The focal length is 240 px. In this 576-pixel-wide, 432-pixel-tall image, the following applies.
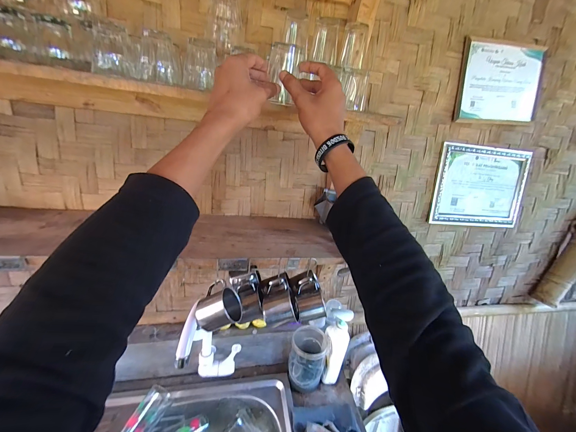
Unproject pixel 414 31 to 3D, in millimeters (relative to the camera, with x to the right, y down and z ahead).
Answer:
(345, -504, 665)

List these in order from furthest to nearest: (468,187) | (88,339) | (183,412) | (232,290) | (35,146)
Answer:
(468,187)
(183,412)
(35,146)
(232,290)
(88,339)

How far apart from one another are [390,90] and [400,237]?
592 millimetres

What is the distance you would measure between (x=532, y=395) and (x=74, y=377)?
1597 millimetres

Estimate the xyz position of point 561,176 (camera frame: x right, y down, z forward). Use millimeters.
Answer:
(1005, -144, 892)

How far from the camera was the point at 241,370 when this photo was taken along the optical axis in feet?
2.312

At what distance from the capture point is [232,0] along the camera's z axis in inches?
18.00

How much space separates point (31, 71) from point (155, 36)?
202 mm

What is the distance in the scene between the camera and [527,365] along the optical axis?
1006mm

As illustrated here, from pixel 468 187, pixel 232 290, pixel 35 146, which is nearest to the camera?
pixel 232 290

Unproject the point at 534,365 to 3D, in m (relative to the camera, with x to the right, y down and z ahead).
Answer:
(1.029, 0.625, 1.016)

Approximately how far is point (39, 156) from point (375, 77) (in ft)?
2.801

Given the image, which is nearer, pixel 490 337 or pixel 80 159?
pixel 80 159

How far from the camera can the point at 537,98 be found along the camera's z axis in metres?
0.784

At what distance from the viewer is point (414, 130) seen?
28.63 inches

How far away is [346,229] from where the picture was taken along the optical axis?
303mm

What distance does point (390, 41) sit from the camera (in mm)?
660

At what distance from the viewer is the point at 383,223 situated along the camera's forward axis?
0.884 feet

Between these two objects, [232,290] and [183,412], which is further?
[183,412]

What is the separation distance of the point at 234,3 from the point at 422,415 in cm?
66.0

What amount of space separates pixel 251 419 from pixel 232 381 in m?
0.101

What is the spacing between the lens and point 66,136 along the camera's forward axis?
1.848 ft

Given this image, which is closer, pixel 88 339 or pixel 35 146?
pixel 88 339
